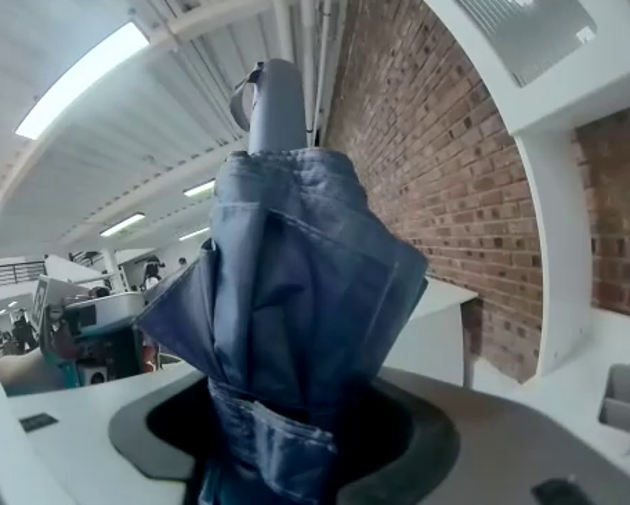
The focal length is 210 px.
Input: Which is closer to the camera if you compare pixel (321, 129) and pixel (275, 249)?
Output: pixel (275, 249)
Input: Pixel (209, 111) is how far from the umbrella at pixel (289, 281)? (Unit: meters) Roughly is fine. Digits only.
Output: 2.7
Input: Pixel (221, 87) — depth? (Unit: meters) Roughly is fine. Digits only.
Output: 1.7
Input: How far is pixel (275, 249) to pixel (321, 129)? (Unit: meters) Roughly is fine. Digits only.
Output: 2.9
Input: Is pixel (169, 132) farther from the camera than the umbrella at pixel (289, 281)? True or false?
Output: true
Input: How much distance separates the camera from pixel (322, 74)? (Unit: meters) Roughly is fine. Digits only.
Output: 1.5
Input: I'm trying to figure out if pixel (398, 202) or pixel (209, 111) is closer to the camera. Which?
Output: pixel (398, 202)
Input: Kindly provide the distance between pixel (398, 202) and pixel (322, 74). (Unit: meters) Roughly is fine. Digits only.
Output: 1.2
